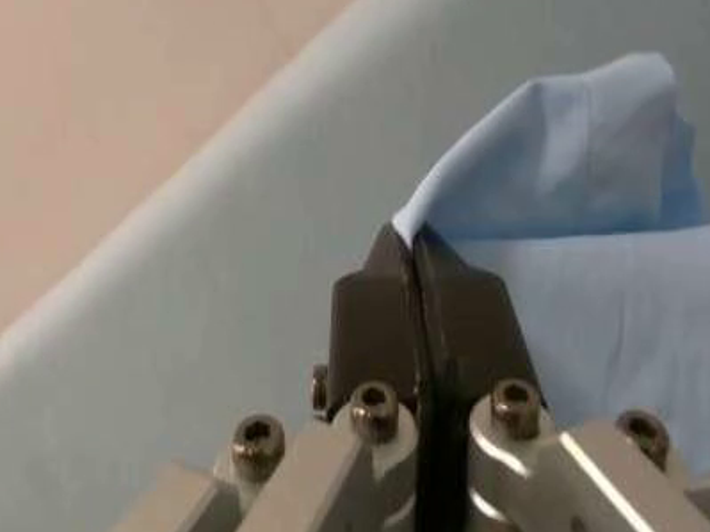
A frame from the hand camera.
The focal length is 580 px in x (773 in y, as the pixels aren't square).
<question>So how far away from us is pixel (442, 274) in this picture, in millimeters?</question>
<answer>130 mm</answer>
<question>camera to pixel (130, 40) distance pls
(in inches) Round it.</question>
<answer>28 in</answer>
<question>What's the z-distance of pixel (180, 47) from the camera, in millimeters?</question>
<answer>690 mm</answer>
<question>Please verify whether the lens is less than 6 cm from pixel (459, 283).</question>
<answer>no</answer>
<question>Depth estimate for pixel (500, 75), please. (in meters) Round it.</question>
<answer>0.48 m</answer>
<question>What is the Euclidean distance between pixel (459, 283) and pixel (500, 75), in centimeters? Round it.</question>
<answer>38 cm</answer>
